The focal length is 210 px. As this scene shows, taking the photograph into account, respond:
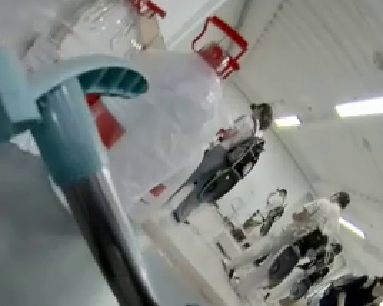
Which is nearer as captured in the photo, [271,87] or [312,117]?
[312,117]

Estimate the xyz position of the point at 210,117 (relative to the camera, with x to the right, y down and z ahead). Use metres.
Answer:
(0.041, -0.073, 0.474)

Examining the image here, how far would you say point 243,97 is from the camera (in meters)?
5.992

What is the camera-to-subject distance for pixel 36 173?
46.3 cm

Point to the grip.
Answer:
(47, 101)

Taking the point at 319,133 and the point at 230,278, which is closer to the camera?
the point at 230,278

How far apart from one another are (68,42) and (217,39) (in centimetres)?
344.0

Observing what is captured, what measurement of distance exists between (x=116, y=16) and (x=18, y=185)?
1.539 ft

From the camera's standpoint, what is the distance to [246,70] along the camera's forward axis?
5530 millimetres

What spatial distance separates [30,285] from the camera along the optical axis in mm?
240

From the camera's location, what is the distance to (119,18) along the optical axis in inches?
19.43

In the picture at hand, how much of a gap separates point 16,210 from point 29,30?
18.82 inches

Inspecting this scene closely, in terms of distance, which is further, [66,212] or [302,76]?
[302,76]

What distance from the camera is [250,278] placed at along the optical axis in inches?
101.02

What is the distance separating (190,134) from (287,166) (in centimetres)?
615.1

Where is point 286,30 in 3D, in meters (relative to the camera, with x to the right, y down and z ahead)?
(1.506, -1.876, 3.309)

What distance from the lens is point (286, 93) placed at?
470.1cm

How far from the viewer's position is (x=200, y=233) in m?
2.744

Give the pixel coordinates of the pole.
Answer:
[103, 243]
